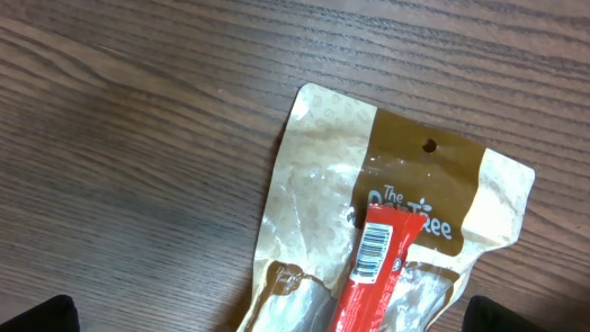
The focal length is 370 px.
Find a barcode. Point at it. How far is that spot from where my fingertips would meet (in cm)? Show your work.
Where the fingertips would meet: pixel (261, 316), depth ≈ 9.5 cm
Barcode: pixel (377, 232), depth ≈ 18.9 cm
Ahead = object depth - fingertip depth = 18.9 - 9.5 = 9.4 cm
Right of the fingertips ≈ 5.9 cm
Down from the fingertips ≈ -1.0 cm
Straight-line distance = √(ahead² + right² + down²) = √(9.4² + 5.9² + (-1.0)²) = 11.1 cm
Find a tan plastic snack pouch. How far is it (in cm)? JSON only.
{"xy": [361, 156], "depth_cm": 19.8}
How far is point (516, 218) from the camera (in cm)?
21.7
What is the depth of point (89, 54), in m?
0.18
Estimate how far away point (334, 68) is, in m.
0.19
